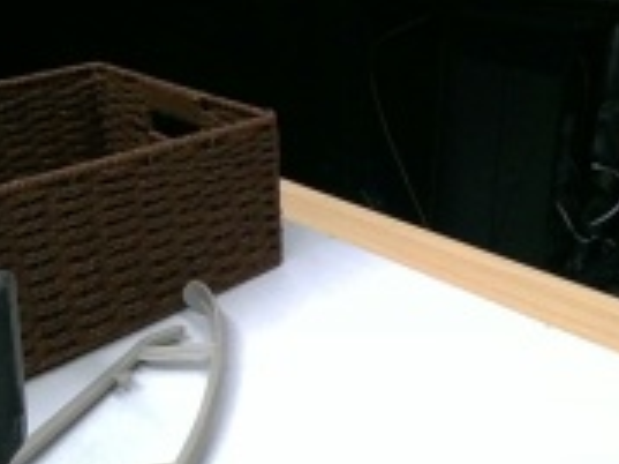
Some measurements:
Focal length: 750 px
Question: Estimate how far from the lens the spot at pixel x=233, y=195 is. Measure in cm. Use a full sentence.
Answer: Looking through the camera, the spot at pixel x=233, y=195 is about 53.5 cm away.

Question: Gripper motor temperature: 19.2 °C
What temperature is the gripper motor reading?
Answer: The gripper motor temperature reads 19.2 °C.

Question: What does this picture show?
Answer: A brown woven basket sits on a white surface with a light wooden edge, with a pale grey plastic object in front of it and a dark background behind.

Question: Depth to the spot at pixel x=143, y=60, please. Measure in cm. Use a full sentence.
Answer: From the lens, the spot at pixel x=143, y=60 is about 109.3 cm away.

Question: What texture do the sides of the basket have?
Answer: A woven, wicker-like texture

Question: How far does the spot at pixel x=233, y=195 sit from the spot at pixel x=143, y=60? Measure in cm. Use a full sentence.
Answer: Taking depth into account, the spot at pixel x=143, y=60 and the spot at pixel x=233, y=195 are 63.0 cm apart.

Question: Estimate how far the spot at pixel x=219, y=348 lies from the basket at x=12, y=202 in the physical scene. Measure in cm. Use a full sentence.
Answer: The straight-line distance between the basket at x=12, y=202 and the spot at pixel x=219, y=348 is 15.0 cm.

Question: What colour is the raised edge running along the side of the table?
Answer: Light wood, tan

